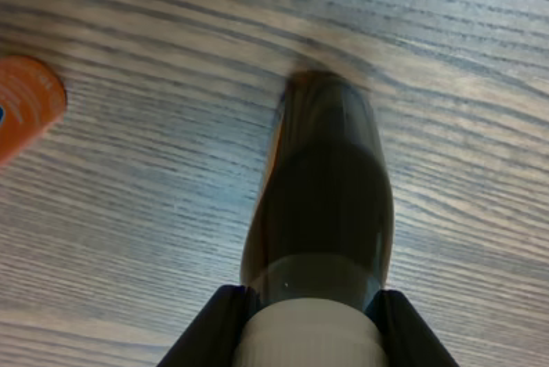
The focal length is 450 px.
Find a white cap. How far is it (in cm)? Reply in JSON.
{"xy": [309, 356], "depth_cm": 6.6}
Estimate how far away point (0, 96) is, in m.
0.132
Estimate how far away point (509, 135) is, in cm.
16.1
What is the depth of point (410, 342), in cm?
7.1
